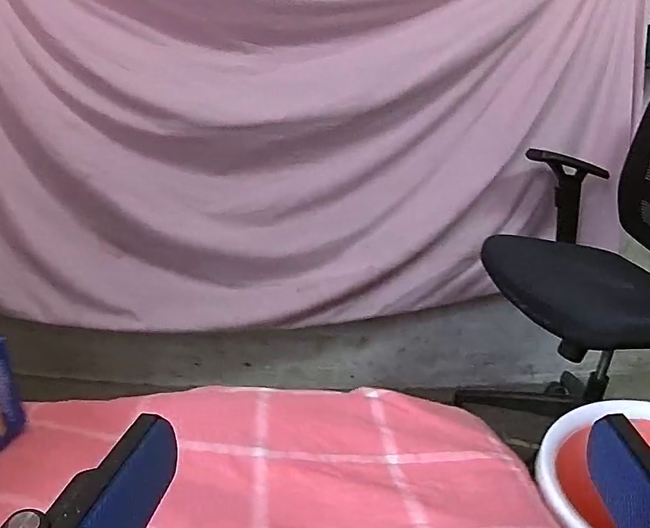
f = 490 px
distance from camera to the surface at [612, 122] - 109 centimetres
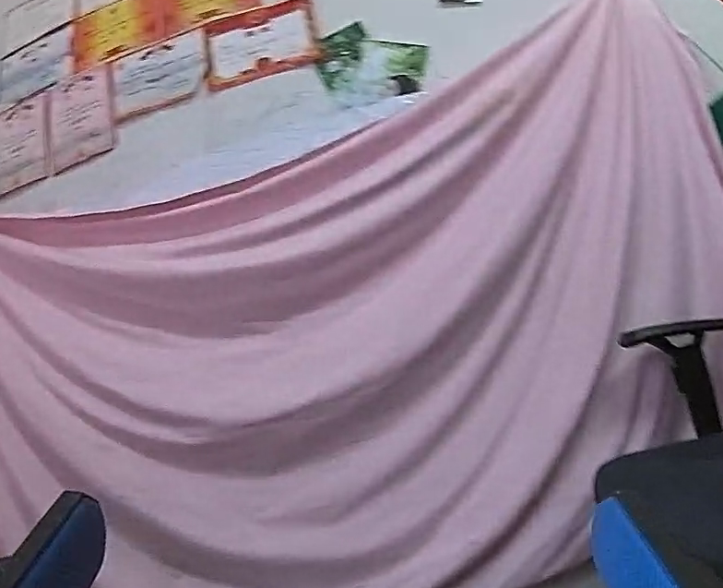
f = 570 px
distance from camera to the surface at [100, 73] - 129 centimetres
